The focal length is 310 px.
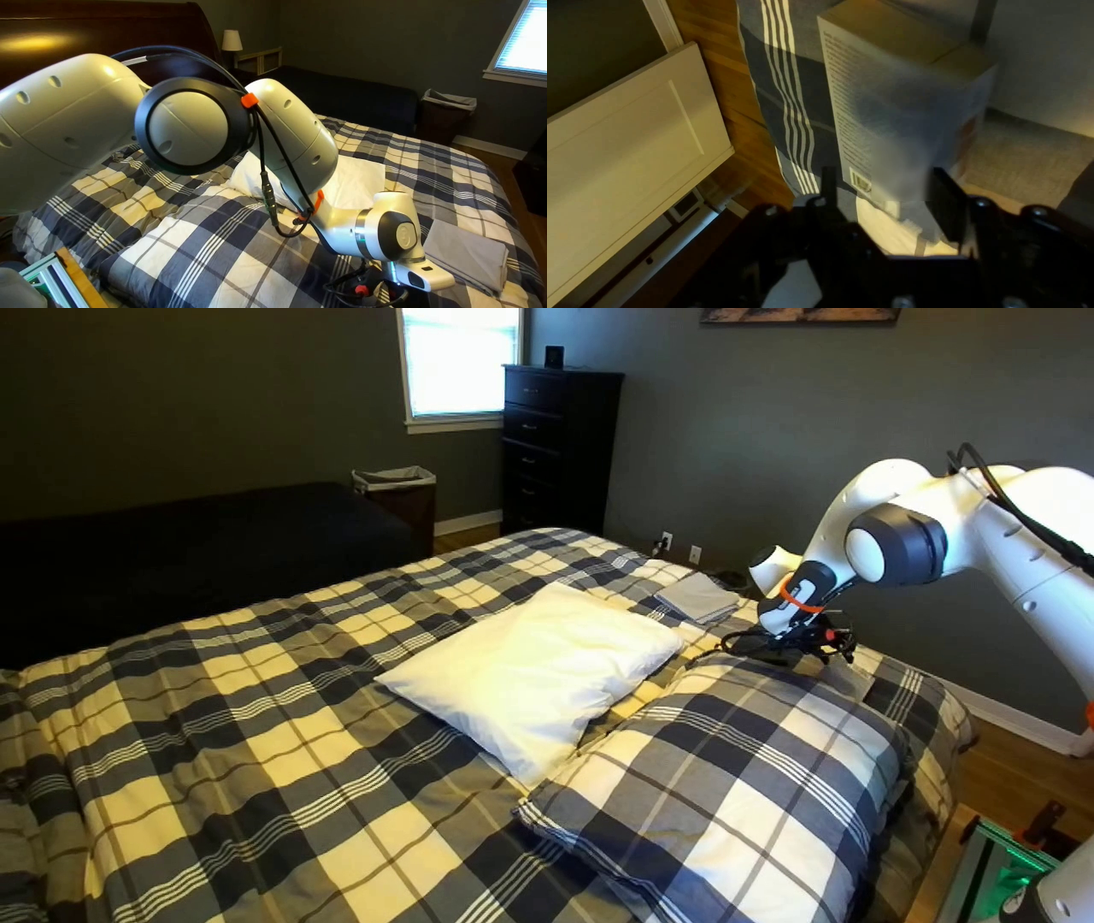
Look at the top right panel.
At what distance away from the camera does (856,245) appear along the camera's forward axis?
9.2 centimetres

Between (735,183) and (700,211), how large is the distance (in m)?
1.72

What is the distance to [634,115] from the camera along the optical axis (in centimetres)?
156.7

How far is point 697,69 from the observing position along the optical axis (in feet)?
5.68

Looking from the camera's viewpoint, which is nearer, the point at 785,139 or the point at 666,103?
the point at 785,139

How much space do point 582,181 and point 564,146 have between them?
0.764 feet

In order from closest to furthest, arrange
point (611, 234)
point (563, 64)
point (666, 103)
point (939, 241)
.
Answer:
1. point (939, 241)
2. point (563, 64)
3. point (666, 103)
4. point (611, 234)

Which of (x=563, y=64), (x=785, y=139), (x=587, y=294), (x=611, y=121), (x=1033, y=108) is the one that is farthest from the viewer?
(x=587, y=294)

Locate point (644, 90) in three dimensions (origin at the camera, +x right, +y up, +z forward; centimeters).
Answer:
(-87.7, 31.9, 153.8)

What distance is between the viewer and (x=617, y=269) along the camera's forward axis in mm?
3785

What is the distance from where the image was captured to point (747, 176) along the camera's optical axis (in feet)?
8.71

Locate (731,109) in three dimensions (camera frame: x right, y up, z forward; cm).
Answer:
(-57.8, 29.0, 198.6)

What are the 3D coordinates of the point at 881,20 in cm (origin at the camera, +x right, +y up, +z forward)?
(3.4, 7.8, 18.1)

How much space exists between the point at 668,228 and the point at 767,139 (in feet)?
9.99

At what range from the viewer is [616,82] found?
144.7 cm

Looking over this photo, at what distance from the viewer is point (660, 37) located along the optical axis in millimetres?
1613

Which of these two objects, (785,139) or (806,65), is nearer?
(806,65)

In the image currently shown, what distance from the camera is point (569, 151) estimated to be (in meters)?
1.40

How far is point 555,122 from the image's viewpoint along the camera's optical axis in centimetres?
129.2

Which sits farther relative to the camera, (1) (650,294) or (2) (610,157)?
(1) (650,294)

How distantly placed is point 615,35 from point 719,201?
281.4 centimetres

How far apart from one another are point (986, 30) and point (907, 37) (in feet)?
0.13

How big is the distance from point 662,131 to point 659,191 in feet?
1.47
